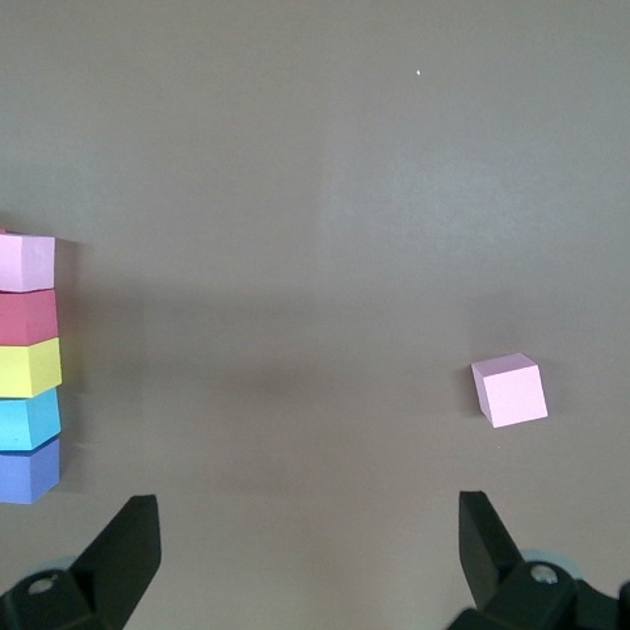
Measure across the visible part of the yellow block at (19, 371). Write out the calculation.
Actual size ≈ 5.7 cm
Edge pixels: (17, 347), (22, 396)
Size in the image = √((22 − 17)² + (396 − 347)²) = 49 px
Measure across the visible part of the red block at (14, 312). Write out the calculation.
Actual size ≈ 5.9 cm
Edge pixels: (14, 293), (16, 345)
Size in the image = √((16 − 14)² + (345 − 293)²) = 52 px
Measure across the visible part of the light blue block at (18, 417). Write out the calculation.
Actual size ≈ 6.1 cm
Edge pixels: (16, 400), (24, 450)
Size in the image = √((24 − 16)² + (450 − 400)²) = 51 px
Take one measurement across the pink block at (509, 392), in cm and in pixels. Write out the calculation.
Actual size ≈ 7.4 cm
Edge pixels: (503, 358), (516, 422)
Size in the image = √((516 − 503)² + (422 − 358)²) = 65 px
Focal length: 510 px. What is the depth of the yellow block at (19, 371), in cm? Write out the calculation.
Distance = focal length × actual size / size in the image = 510 × 5.7 / 49 = 59.3 cm
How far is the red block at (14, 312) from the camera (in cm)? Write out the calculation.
Distance = focal length × actual size / size in the image = 510 × 5.9 / 52 = 57.9 cm
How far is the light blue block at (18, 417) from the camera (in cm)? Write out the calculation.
Distance = focal length × actual size / size in the image = 510 × 6.1 / 51 = 61.0 cm
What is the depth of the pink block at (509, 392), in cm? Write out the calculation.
Distance = focal length × actual size / size in the image = 510 × 7.4 / 65 = 58.1 cm
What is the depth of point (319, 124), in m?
0.58
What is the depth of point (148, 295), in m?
0.62
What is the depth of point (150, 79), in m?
0.58
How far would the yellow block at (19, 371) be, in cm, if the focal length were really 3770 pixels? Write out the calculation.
Distance = focal length × actual size / size in the image = 3770 × 5.7 / 49 = 438.6 cm
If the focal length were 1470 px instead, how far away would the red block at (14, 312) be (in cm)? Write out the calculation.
Distance = focal length × actual size / size in the image = 1470 × 5.9 / 52 = 166.8 cm
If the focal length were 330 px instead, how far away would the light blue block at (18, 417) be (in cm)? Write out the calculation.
Distance = focal length × actual size / size in the image = 330 × 6.1 / 51 = 39.5 cm
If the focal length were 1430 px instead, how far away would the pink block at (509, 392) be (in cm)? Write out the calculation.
Distance = focal length × actual size / size in the image = 1430 × 7.4 / 65 = 162.8 cm
